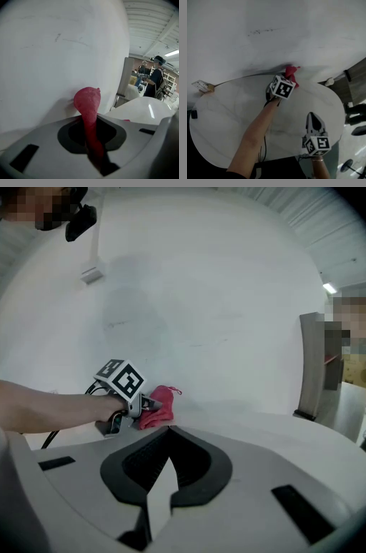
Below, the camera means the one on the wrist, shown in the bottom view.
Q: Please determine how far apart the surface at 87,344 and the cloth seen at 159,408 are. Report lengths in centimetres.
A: 35.2 centimetres
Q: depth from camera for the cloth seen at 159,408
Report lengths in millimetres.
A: 303 millimetres
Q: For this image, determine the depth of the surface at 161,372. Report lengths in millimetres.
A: 365 millimetres
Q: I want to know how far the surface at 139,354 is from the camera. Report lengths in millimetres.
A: 345 millimetres
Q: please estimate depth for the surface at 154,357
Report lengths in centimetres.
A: 35.3 centimetres
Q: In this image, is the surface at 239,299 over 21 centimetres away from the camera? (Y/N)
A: Y
